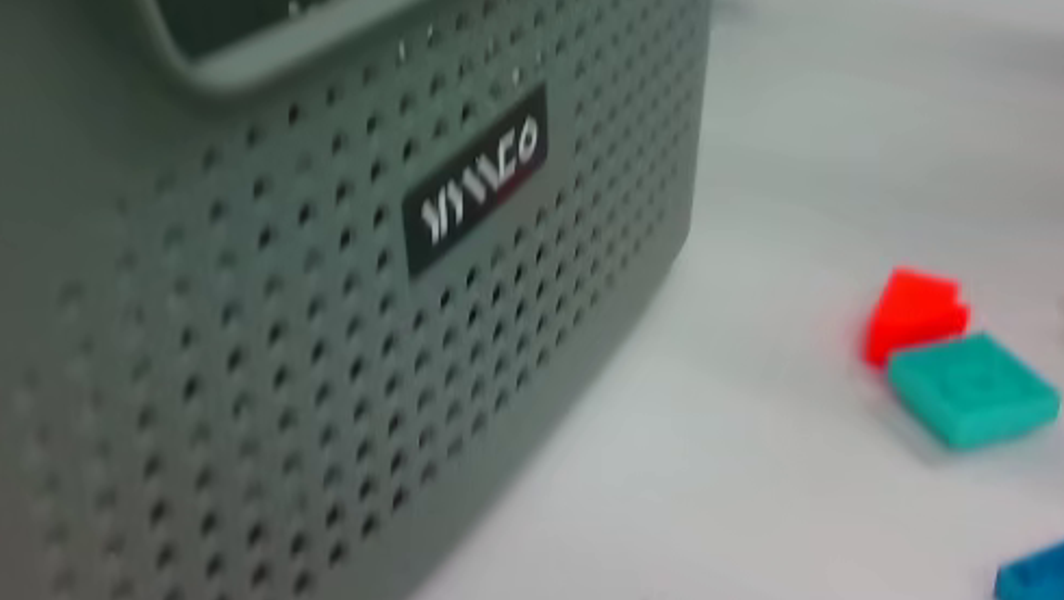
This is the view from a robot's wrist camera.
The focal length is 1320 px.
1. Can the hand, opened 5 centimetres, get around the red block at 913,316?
Yes.
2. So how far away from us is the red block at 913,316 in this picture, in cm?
About 38.5 centimetres.
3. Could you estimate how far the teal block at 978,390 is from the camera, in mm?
About 359 millimetres.
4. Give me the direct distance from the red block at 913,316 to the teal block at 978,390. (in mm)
About 31 millimetres.
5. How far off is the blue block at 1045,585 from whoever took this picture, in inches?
About 11.7 inches.
